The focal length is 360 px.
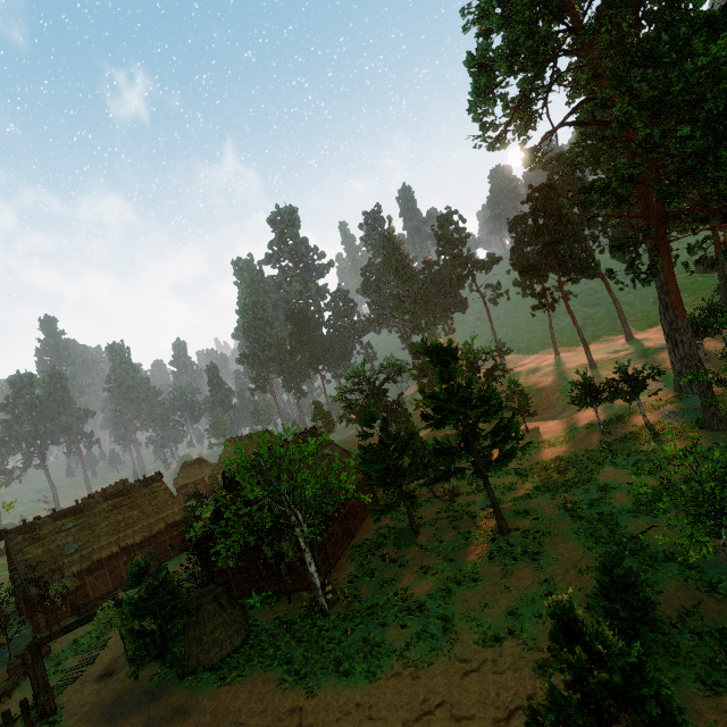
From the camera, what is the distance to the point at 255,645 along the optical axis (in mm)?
18469

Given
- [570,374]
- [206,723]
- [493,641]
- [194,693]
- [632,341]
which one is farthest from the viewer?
[632,341]

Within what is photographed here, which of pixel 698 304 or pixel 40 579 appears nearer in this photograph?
pixel 40 579

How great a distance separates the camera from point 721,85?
2009 cm

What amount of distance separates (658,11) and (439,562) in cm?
3487

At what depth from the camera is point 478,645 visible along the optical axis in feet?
46.3

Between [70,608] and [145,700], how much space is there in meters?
18.8

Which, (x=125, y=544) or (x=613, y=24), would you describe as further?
(x=125, y=544)

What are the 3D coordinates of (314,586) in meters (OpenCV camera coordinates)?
(-2.63, 11.90, 19.38)

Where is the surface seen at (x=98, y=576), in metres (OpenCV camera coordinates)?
(-22.67, 18.20, 31.06)

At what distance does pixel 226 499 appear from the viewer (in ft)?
63.4

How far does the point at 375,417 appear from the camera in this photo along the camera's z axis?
23.7 meters

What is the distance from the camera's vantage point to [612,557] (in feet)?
36.2

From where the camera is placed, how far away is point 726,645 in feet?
35.9

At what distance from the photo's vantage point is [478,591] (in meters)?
16.9

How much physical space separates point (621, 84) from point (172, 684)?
4385 cm

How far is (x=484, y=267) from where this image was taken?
208 ft

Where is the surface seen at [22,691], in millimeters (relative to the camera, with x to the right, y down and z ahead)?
(-19207, 18440, 20453)

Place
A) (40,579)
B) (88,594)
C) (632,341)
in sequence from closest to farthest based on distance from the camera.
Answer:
(40,579), (88,594), (632,341)

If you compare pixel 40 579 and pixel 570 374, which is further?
pixel 570 374

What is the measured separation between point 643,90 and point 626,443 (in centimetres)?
2231

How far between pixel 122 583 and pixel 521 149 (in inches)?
2174

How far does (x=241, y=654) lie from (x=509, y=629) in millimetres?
13180
